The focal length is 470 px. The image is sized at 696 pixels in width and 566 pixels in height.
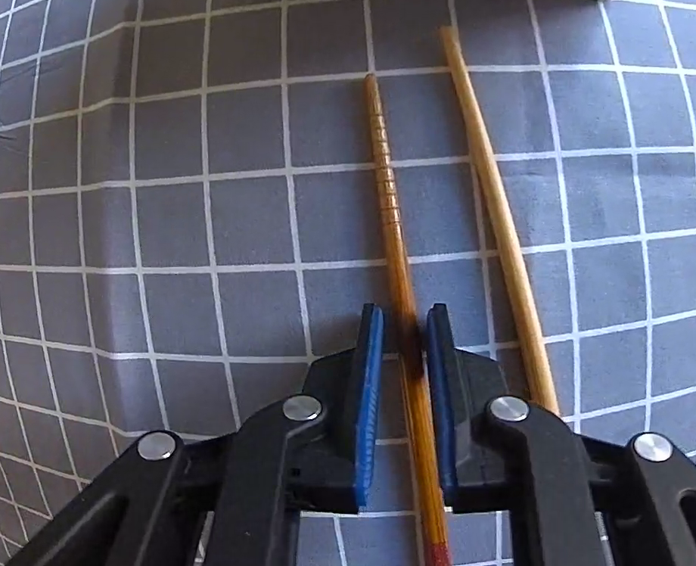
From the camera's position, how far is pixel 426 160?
0.127m

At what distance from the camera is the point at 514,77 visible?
12.1 centimetres

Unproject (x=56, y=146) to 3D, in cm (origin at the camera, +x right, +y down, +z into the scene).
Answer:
(-10.7, -4.3, 13.9)

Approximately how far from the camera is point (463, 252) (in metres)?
0.128

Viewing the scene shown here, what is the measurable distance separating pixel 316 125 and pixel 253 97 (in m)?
0.022

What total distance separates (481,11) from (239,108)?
8.0 centimetres

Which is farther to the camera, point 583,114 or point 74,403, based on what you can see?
point 74,403

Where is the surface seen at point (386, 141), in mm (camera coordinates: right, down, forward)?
(11, -39, 125)

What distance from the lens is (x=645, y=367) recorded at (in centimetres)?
12.6

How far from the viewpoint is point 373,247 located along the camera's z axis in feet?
0.428

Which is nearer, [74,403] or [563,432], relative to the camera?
[563,432]

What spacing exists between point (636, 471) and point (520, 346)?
2.80 inches

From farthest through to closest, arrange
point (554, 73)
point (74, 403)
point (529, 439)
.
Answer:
point (74, 403) > point (554, 73) > point (529, 439)

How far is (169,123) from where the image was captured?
133 mm

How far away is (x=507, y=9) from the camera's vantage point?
119 millimetres

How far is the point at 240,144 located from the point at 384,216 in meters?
0.048

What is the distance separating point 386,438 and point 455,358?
0.050 metres

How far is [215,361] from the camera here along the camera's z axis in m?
0.139

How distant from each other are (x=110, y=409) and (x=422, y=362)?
0.109 m

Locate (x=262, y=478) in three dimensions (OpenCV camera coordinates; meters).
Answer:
(-0.013, 0.030, 0.066)

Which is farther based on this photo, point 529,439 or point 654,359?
point 654,359

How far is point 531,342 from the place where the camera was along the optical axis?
125 millimetres

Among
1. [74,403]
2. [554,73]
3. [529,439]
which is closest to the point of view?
[529,439]
